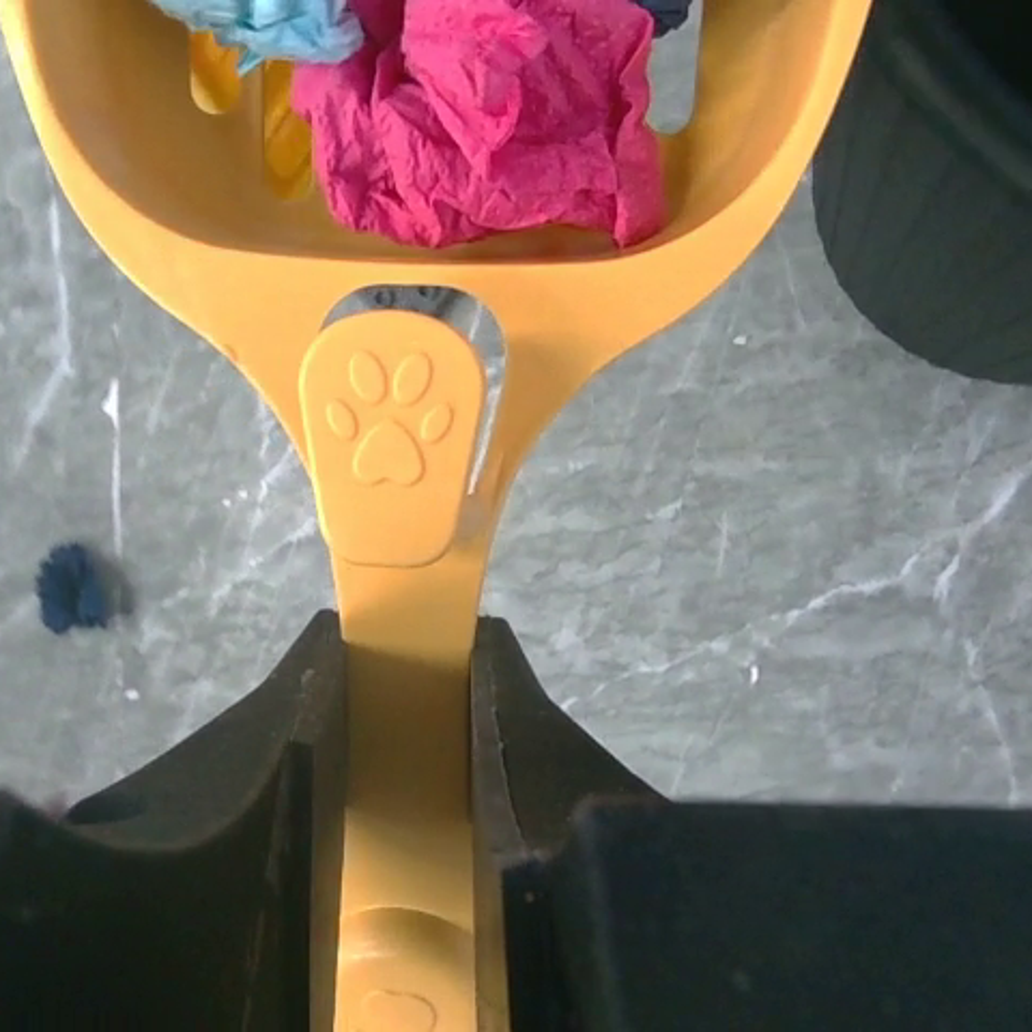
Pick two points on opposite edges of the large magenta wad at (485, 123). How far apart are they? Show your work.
Physical size ≈ 4.3 cm
Endpoints: (308, 123), (648, 123)
Size in the image = 648 − 308 = 340 px
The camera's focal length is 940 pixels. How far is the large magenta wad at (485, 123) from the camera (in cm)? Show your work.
Distance = focal length × physical size ÷ size in the image = 940 × 4.3 ÷ 340 = 11.9 cm
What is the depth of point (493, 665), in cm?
11.5
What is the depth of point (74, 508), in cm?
52.8
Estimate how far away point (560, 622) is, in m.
0.452
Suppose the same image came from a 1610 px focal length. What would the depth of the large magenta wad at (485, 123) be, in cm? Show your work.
Distance = focal length × physical size ÷ size in the image = 1610 × 4.3 ÷ 340 = 20.4 cm
